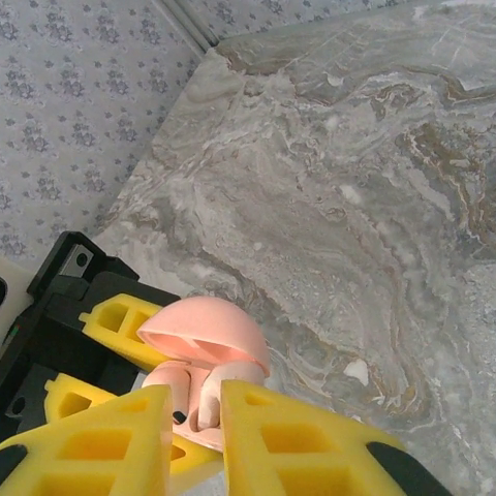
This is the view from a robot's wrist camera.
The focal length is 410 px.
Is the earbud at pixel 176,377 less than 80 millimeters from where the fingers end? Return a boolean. true
